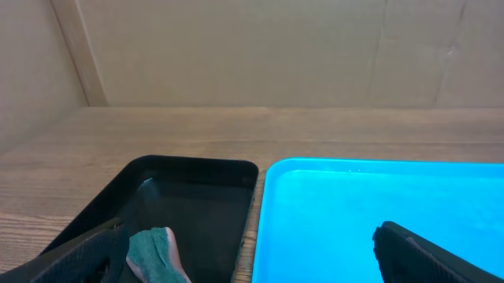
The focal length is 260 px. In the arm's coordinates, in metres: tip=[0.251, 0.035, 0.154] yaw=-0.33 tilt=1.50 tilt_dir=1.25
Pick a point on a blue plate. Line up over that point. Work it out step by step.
Blue plate: pixel (331, 197)
Going straight down, the gripper lands: below the image
Error right in the image ≈ 0.099 m
Error up in the image ≈ 0.190 m
Image right, in the arm's axes = (cos(yaw), sin(yaw)) = (cos(-0.33), sin(-0.33)) = (0.946, -0.324)
Image up, in the arm's axes = (-sin(yaw), cos(yaw)) = (0.324, 0.946)
Move = error right · image right + error up · image up = 0.099 · (0.946, -0.324) + 0.190 · (0.324, 0.946) = (0.155, 0.148) m
Target = tip + move = (0.251, 0.035) + (0.155, 0.148) = (0.406, 0.183) m
Length of the move = √(0.155² + 0.148²) = 0.214 m
Lined up before the move (within 0.02 m)? 0.214 ≥ 0.02, so no
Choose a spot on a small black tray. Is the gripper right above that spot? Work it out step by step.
Small black tray: pixel (186, 193)
Going straight down, the gripper lands: below the image
Error right in the image ≈ -0.100 m
Error up in the image ≈ 0.208 m
Image right, in the arm's axes = (cos(yaw), sin(yaw)) = (cos(-0.33), sin(-0.33)) = (0.946, -0.324)
Image up, in the arm's axes = (-sin(yaw), cos(yaw)) = (0.324, 0.946)
Move = error right · image right + error up · image up = -0.100 · (0.946, -0.324) + 0.208 · (0.324, 0.946) = (-0.027, 0.229) m
Target = tip + move = (0.251, 0.035) + (-0.027, 0.229) = (0.224, 0.264) m
Length of the move = √((-0.027)² + 0.229²) = 0.231 m
Lined up (within 0.02 m)? 0.231 ≥ 0.02, so no
